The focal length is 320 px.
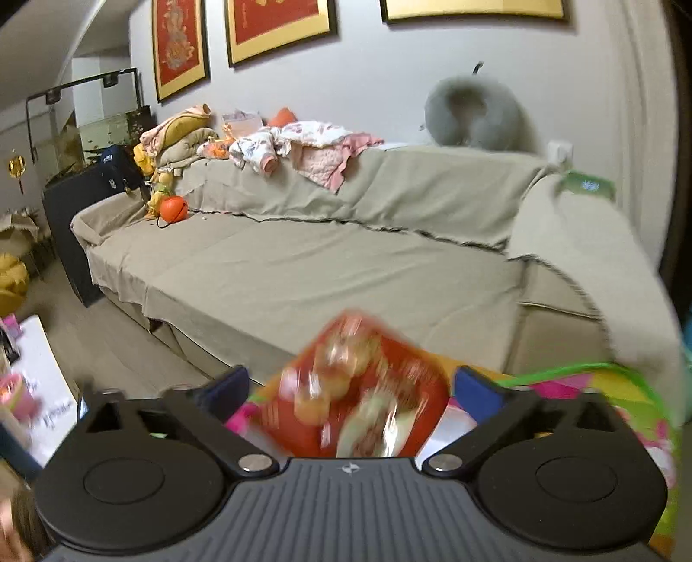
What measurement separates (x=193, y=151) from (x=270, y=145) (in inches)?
30.43

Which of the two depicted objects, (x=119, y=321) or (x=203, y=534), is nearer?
(x=203, y=534)

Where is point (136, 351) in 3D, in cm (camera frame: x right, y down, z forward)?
(-108.1, 29.6, 135.0)

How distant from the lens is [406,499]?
0.153 ft

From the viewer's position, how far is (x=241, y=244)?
110.8 cm

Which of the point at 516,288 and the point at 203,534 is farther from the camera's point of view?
the point at 516,288

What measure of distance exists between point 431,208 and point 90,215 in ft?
6.633

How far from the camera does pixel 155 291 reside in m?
0.988

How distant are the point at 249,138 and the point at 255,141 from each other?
6.5cm

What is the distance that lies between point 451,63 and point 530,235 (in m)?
0.835

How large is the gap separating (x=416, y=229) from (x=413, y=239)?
0.305 feet

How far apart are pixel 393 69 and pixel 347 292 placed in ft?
3.056

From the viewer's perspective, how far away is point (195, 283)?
0.937 m

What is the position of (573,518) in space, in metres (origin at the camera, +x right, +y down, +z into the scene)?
(0.037, 0.037, 0.034)

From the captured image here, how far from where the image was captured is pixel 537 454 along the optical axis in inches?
2.08

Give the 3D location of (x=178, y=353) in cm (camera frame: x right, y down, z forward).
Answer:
(-73.6, 26.1, 123.1)

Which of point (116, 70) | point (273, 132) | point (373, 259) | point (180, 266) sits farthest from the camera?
point (116, 70)

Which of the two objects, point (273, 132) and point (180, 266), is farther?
point (273, 132)

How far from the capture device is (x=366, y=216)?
114.9cm

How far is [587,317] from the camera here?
31.7cm

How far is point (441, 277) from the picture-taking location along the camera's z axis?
0.792m

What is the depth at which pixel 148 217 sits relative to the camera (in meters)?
1.685

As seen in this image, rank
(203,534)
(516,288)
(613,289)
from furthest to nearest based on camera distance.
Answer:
(516,288)
(613,289)
(203,534)
